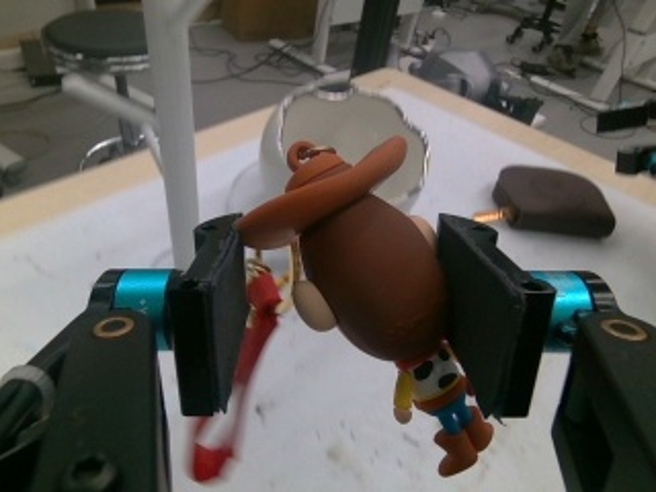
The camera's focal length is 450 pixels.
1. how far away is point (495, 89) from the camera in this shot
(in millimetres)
1960
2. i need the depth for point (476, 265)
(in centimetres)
8.9
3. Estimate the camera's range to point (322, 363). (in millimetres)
300
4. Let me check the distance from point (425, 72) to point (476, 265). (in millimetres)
2175
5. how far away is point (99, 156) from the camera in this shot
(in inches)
52.4
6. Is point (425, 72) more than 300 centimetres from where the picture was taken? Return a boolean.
false
